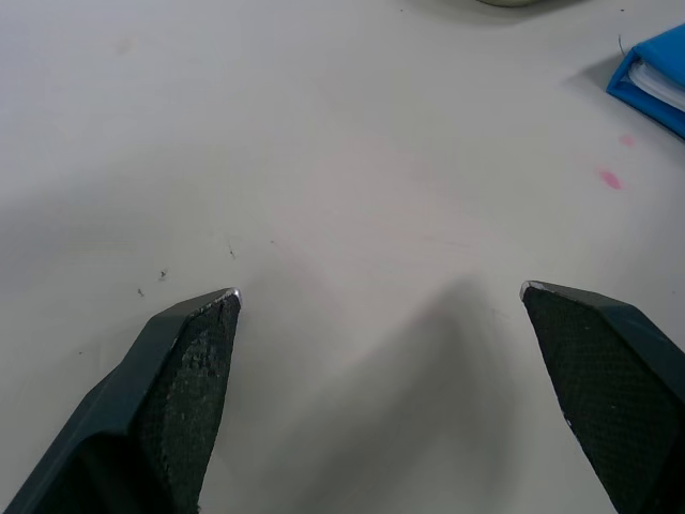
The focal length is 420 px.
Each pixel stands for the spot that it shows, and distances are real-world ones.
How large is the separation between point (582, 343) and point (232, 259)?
8.5cm

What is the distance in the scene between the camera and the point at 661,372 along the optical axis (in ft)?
0.197

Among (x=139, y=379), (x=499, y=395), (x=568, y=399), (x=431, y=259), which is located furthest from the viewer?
(x=431, y=259)

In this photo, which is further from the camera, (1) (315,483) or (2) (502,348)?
(2) (502,348)

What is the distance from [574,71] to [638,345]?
17.8 cm

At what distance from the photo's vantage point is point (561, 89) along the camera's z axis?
18.7 centimetres

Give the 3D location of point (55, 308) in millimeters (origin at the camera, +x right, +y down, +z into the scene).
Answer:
(-70, 13, 101)

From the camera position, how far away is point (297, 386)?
9.9 cm

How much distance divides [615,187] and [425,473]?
0.417 ft

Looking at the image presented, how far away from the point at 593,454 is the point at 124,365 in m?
0.082

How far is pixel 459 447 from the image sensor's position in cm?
9.7

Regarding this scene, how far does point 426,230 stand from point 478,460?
65 mm

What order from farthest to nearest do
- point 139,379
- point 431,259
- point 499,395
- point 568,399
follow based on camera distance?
point 431,259, point 499,395, point 568,399, point 139,379

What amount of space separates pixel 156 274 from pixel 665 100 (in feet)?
0.700

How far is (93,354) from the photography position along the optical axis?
0.096m

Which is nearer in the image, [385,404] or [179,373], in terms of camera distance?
[179,373]

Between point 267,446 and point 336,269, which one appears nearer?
point 267,446

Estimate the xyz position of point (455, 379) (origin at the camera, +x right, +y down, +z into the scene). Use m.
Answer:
(0.028, 0.031, 0.106)

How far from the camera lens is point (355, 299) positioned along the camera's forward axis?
0.374ft

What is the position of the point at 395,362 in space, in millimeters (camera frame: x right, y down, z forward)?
(13, 27, 106)

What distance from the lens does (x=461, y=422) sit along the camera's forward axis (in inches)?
3.93

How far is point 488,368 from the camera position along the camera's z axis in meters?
0.108

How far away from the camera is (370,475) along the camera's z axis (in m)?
0.091
